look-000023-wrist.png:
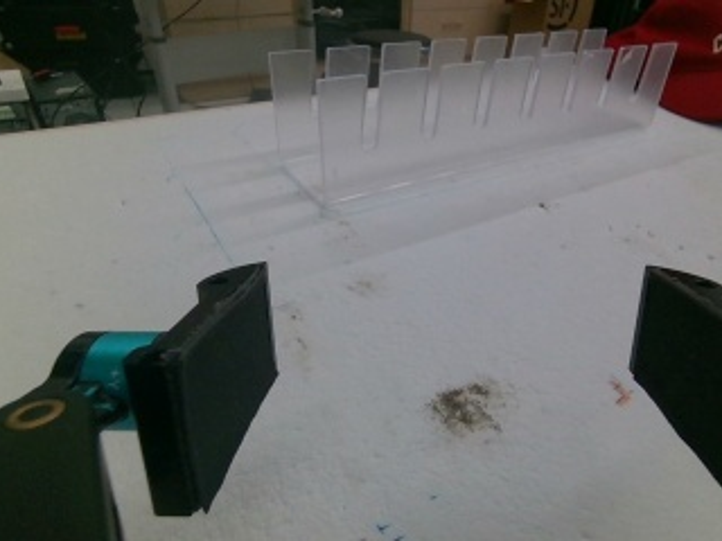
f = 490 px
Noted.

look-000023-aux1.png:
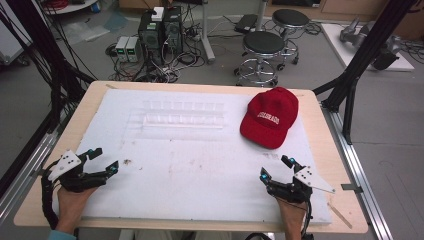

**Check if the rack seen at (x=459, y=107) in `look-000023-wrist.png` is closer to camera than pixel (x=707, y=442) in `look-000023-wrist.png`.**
No

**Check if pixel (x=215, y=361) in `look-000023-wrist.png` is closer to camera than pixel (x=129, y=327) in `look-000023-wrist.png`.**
Yes

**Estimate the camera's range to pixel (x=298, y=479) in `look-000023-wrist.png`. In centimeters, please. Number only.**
14.3

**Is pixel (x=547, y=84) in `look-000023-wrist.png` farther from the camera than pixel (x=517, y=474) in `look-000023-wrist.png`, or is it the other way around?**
pixel (x=547, y=84) in `look-000023-wrist.png`

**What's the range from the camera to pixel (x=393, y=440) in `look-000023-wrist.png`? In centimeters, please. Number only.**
15.3

